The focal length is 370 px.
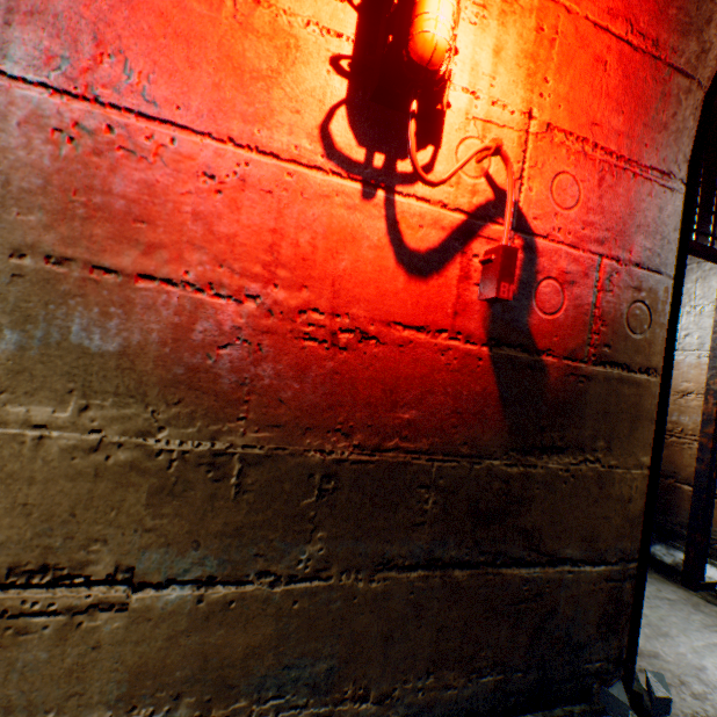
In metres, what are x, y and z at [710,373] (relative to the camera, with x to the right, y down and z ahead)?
(2.30, 0.09, 2.40)

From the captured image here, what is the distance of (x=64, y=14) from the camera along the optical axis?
73 cm

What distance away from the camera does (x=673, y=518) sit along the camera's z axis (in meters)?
2.76

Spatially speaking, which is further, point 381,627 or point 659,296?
point 659,296

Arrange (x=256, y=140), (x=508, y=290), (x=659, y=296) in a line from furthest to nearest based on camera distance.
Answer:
(x=659, y=296)
(x=508, y=290)
(x=256, y=140)

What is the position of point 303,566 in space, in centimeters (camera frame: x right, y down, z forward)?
(-13, 51, 91)

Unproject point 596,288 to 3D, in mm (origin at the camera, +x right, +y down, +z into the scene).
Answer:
(754, -222, 1162)

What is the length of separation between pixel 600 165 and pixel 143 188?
1291 mm

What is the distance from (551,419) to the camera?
1.13m

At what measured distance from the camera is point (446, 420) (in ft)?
3.34

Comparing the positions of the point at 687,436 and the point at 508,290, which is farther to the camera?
the point at 687,436

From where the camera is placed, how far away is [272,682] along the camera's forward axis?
0.90 m

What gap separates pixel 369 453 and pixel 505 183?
0.84 metres

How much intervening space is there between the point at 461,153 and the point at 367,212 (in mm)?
330

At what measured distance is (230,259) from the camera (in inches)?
33.0

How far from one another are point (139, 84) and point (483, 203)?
33.7 inches

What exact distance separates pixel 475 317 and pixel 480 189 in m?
0.36

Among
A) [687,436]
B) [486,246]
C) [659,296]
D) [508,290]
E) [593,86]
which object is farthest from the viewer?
[687,436]

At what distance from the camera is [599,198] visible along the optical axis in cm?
115

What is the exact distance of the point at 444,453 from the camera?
1020 mm

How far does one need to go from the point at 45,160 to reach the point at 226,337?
0.48 metres

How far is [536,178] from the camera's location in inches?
42.5

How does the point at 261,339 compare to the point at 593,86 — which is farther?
the point at 593,86
